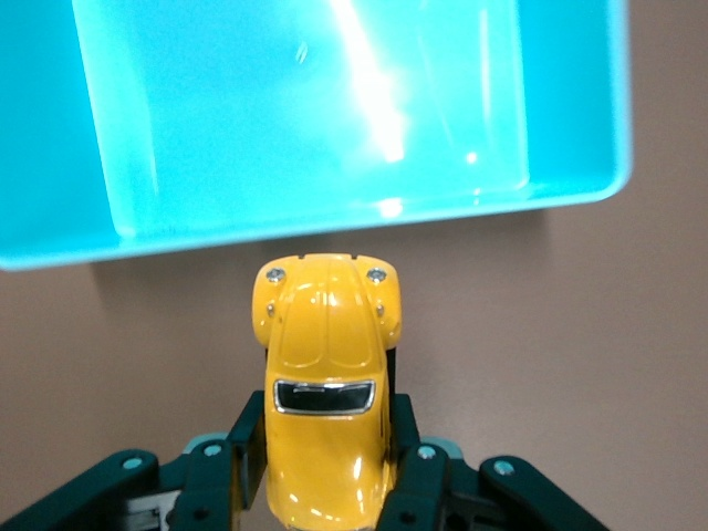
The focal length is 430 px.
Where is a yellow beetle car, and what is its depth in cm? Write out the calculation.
Location: (325, 309)
Edge pixels: (266, 392), (389, 392)
Size in the image = 389 - 266 = 123 px
Real size ≈ 3.8 cm
Distance = focal length · real size / size in the image = 430 · 3.8 / 123 = 13.3 cm
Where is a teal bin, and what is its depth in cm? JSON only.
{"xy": [178, 124], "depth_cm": 30.4}
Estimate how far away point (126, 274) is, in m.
0.318
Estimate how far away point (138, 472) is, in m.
0.104
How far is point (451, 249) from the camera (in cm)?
31.0
